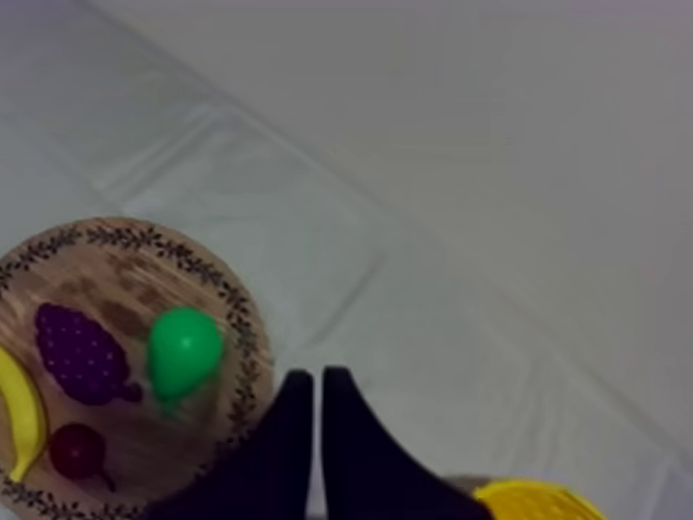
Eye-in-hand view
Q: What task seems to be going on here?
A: A gripper seems to be set up for picking up or sorting toy fruit.
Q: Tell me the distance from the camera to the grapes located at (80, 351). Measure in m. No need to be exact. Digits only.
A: 0.39
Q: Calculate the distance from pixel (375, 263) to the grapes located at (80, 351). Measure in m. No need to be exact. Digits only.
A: 0.31
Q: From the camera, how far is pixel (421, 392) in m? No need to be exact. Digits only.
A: 0.51
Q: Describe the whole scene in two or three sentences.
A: A round wooden-looking plate with a dark leafy border sits on a pale, creased surface, holding toy fruit: a yellow banana, purple grapes, a green pear-shaped piece and a small dark red round fruit. Two dark gripper fingers reach in from the bottom edge. Part of a bright yellow object shows at the bottom right.
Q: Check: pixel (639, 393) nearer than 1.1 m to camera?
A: yes
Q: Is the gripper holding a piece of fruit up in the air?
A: No, it isn't.
